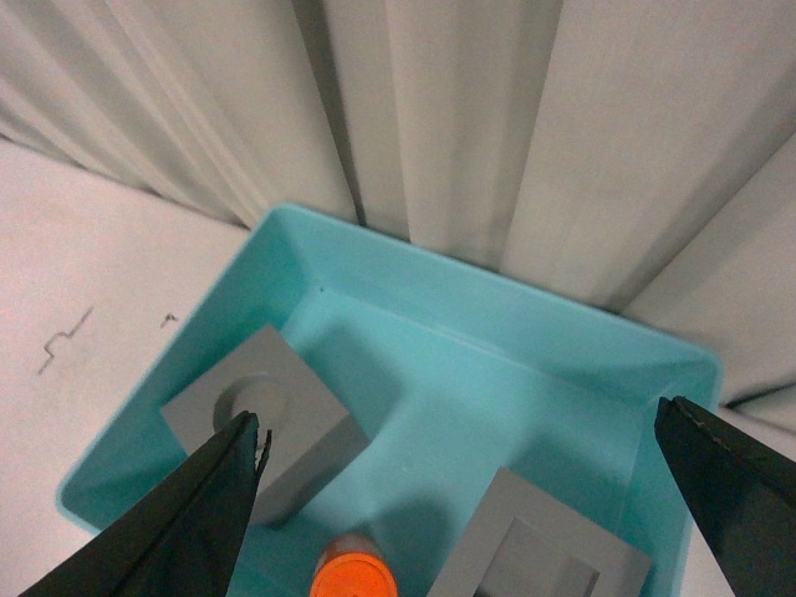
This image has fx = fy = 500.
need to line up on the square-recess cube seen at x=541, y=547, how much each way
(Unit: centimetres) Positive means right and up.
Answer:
(+7.0, -18.0)
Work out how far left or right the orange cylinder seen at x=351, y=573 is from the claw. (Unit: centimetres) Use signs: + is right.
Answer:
-3.4
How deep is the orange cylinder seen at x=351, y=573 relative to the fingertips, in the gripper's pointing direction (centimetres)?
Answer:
8.2
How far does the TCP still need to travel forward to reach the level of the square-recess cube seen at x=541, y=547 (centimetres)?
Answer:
9.0
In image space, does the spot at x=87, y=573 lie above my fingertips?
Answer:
no
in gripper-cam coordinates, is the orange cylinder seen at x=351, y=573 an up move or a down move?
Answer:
down
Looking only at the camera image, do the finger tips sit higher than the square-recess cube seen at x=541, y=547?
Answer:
yes
